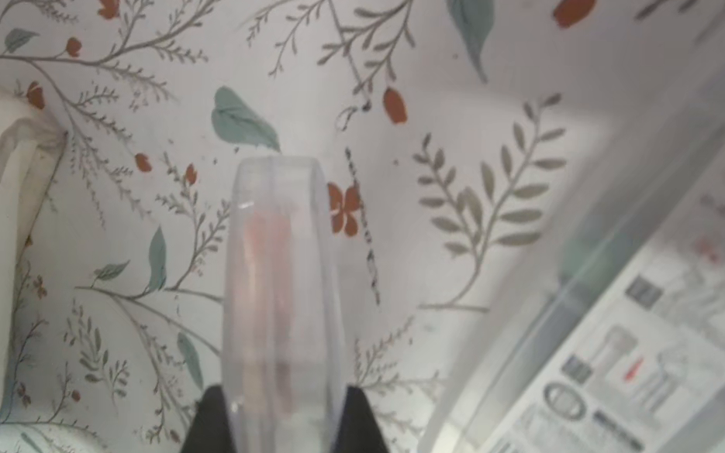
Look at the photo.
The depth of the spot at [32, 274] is 26.9 centimeters.
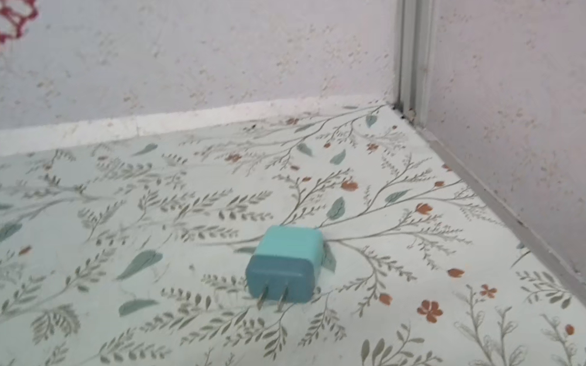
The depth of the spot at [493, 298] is 24.4 centimeters.
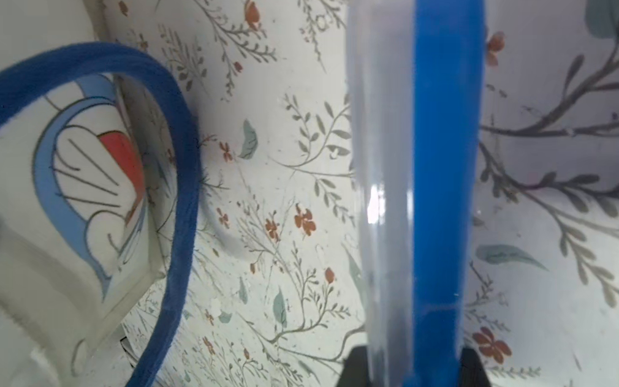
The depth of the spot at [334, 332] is 23.8 centimeters.
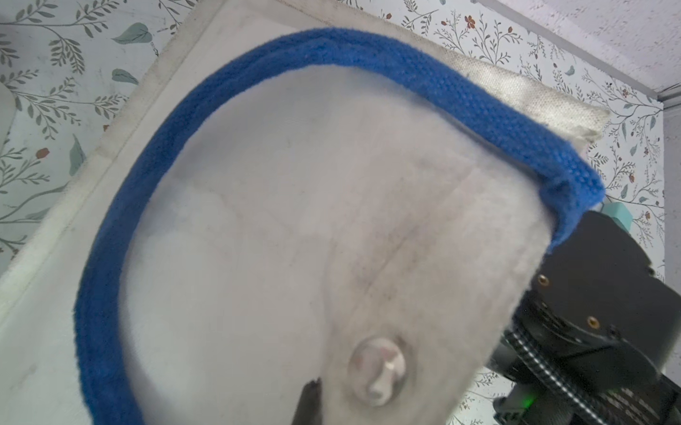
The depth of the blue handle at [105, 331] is 12.0 centimeters.
